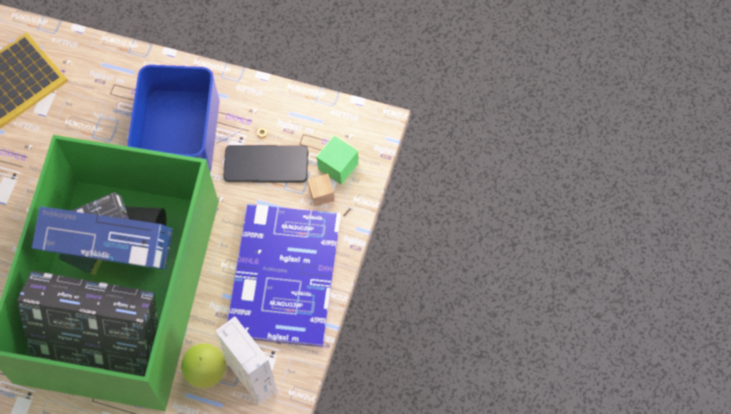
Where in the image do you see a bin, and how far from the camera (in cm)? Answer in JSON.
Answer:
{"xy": [175, 111], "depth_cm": 238.9}

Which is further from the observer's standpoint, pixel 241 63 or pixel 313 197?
pixel 241 63

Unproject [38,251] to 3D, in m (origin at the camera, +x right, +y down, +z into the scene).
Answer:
(-0.539, 0.073, 2.191)

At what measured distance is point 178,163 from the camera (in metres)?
2.182

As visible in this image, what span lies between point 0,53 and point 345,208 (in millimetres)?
705

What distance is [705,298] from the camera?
2.895m

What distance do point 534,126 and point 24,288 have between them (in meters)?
1.394

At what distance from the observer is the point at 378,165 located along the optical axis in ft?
7.679

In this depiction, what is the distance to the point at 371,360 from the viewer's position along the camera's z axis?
285.3 cm

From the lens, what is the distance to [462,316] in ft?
9.481

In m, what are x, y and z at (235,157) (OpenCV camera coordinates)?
(-0.229, -0.087, 2.343)

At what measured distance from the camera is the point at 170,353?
6.994 feet

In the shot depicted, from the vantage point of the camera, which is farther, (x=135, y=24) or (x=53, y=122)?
(x=135, y=24)

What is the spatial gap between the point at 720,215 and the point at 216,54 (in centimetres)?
122.6

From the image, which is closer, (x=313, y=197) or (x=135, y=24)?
(x=313, y=197)

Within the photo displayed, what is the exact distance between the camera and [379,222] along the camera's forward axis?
2.983m

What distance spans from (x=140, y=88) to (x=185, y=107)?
10.0 cm

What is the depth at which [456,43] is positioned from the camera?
10.394 feet
